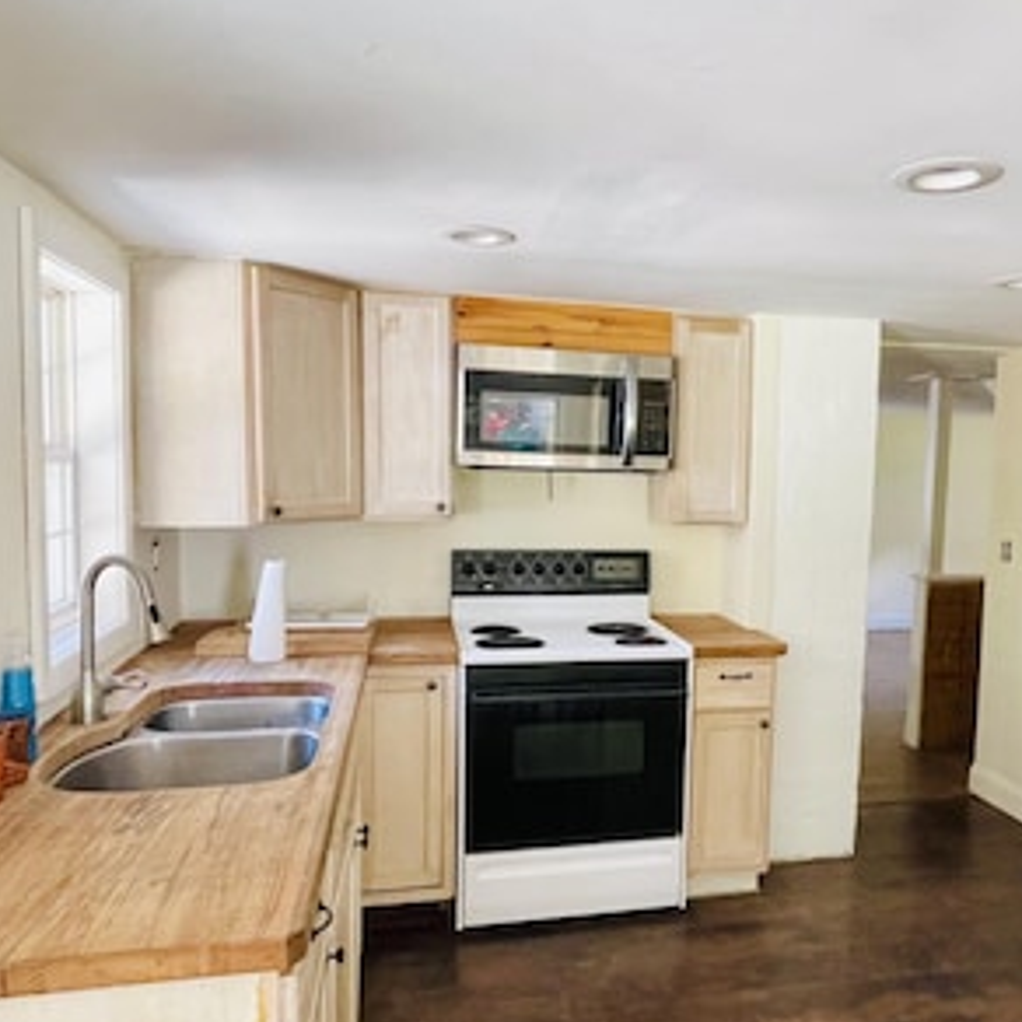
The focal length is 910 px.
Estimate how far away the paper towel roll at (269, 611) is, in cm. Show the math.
Endpoints: (267, 559), (267, 664)
Physical size ~ 31.8 cm
Apparent size = 664 - 559 = 105 px
Distance from the camera = focal length * physical size / apparent size = 910 * 31.8 / 105 = 275.6 cm
